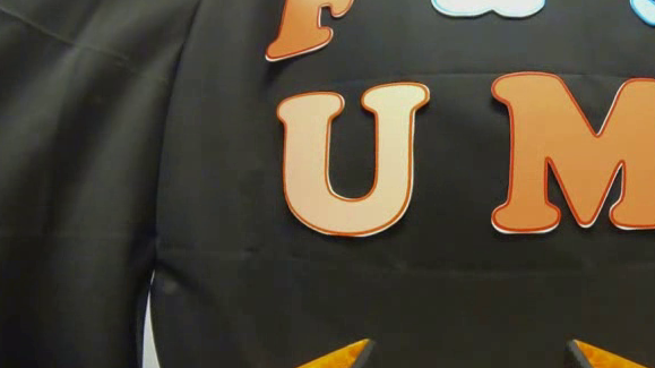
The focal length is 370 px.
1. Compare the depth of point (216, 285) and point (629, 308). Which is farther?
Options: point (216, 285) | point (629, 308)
point (216, 285)
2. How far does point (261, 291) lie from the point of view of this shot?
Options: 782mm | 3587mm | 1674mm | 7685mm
782mm
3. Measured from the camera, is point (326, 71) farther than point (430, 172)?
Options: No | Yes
Yes
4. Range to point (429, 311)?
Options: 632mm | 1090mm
632mm
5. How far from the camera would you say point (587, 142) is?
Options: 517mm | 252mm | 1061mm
517mm
